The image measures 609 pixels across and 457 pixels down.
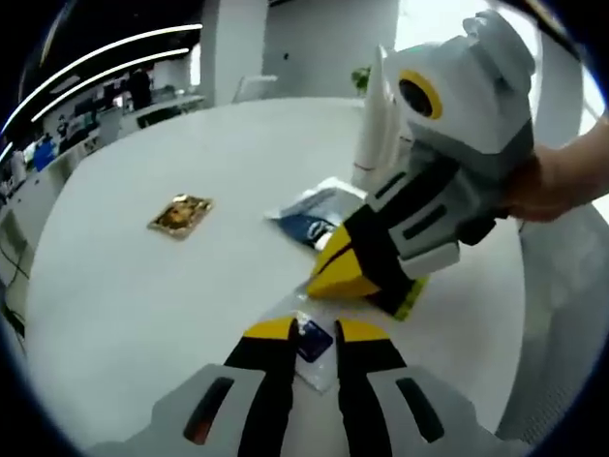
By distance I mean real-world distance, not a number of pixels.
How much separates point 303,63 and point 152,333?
339.1cm

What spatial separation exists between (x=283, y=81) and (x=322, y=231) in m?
3.52

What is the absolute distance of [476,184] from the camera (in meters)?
0.07

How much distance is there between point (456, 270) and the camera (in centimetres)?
16.2

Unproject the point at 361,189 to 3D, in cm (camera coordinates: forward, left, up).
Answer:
(25.0, -7.2, 5.0)

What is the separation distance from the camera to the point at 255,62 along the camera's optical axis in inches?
83.23

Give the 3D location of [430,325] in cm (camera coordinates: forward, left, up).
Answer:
(12.2, -9.5, -7.4)

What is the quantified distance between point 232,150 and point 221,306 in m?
0.30

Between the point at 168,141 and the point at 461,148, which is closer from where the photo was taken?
the point at 461,148

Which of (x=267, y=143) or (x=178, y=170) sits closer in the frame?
(x=178, y=170)

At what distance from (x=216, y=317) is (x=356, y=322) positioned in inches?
3.64

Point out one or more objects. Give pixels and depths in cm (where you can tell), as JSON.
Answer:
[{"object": "small clear sachet", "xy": [312, 342]}, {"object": "gold packet", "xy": [181, 216], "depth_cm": 19.7}, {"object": "white bottle", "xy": [375, 132], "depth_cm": 20.1}, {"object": "white table", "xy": [120, 295]}]

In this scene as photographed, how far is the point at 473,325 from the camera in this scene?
0.380ft

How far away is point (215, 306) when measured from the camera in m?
0.13

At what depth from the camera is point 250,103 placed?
861 mm

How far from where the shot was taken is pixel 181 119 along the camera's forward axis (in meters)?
0.63

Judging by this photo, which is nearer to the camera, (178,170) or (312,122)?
(178,170)

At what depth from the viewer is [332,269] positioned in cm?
12.1
